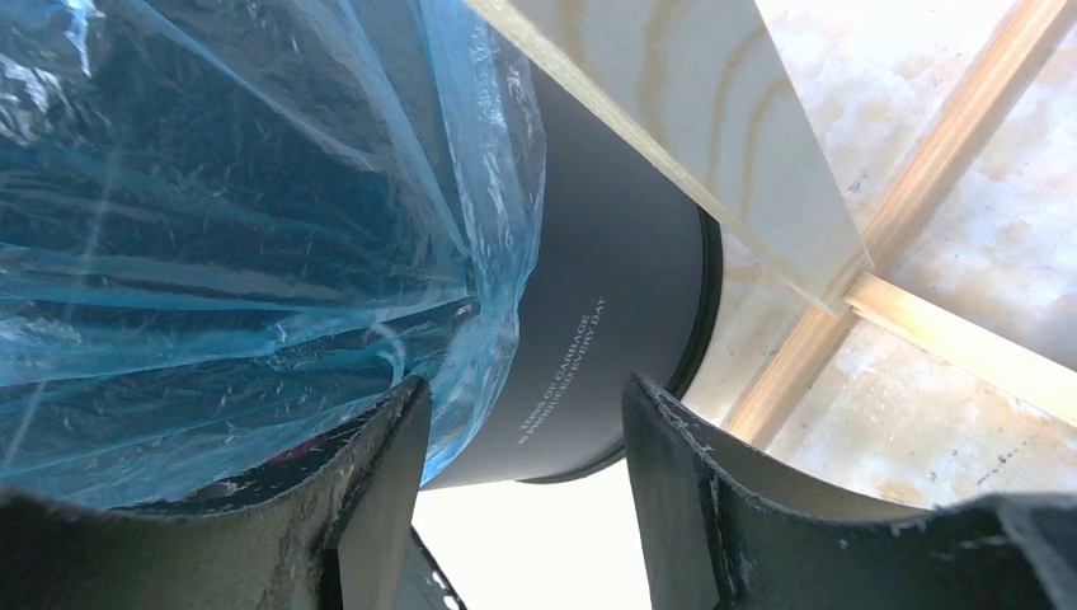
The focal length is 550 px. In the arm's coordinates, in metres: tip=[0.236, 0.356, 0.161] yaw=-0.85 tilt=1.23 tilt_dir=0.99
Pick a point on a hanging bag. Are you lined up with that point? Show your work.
Hanging bag: at (230, 254)
Going straight down, the gripper lands at: (712, 417)
Error right in the image ≈ -0.027 m
Error up in the image ≈ 0.022 m
Image right, in the arm's axes = (cos(yaw), sin(yaw)) = (cos(-0.85), sin(-0.85)) = (0.660, -0.751)
Image up, in the arm's axes = (-sin(yaw), cos(yaw)) = (0.751, 0.660)
Move = error right * image right + error up * image up = -0.027 * (0.660, -0.751) + 0.022 * (0.751, 0.660) = (-0.001, 0.035) m
Target = tip + move = (0.236, 0.356) + (-0.001, 0.035) = (0.235, 0.391) m
Distance to move = sqrt((-0.001)^2 + 0.035^2) = 0.035 m
Lined up (within 0.02 m)? 0.035 >= 0.02, so no
